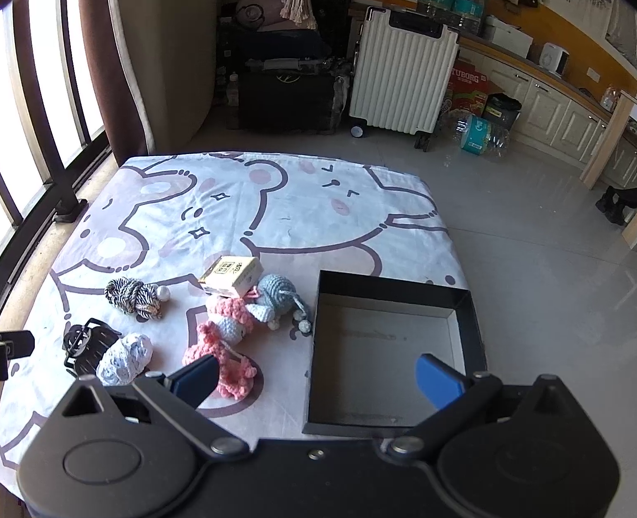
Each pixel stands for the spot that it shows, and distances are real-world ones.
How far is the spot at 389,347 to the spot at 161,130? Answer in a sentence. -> A string stretched from the spot at 389,347 to the spot at 161,130 would measure 70.7 cm.
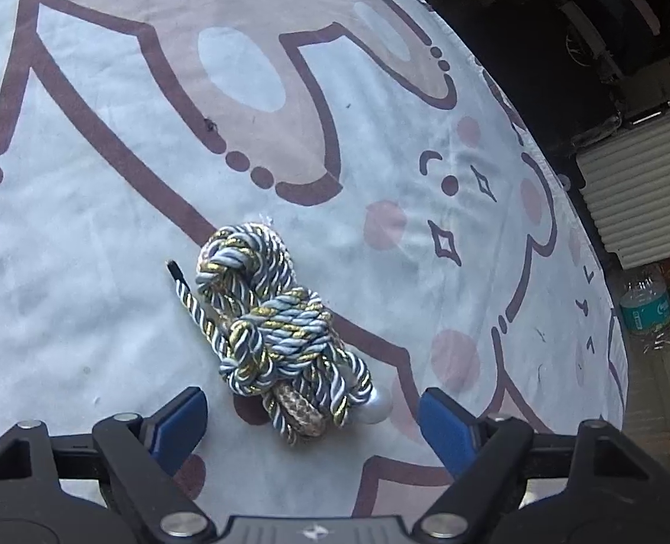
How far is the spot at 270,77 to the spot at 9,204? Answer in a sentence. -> A string stretched from the spot at 270,77 to the spot at 9,204 would measure 15.4 cm.
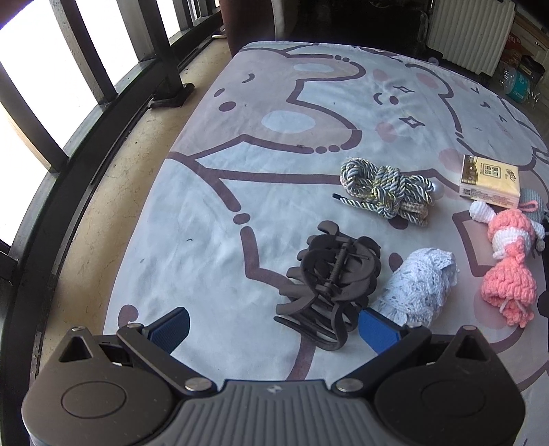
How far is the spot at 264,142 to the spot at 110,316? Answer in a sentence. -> A string stretched from the spot at 264,142 to the spot at 110,316 would measure 24.4 cm.
